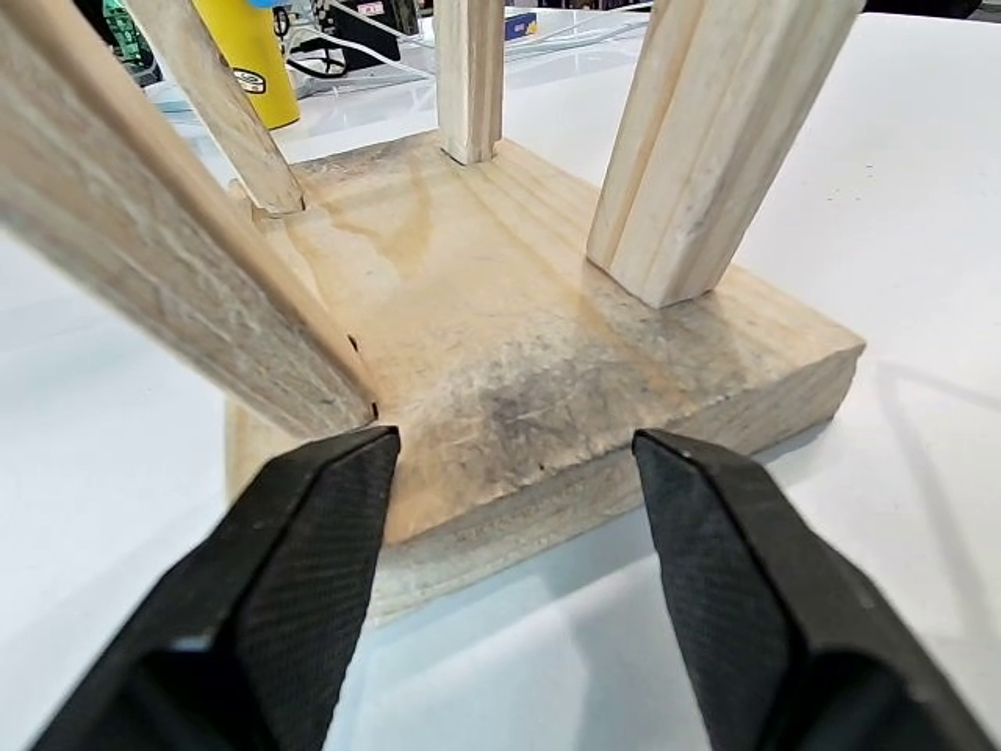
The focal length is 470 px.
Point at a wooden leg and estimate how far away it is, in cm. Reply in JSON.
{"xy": [731, 74], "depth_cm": 10.1}
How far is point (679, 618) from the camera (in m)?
0.077
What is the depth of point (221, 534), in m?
0.060
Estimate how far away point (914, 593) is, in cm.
10.2
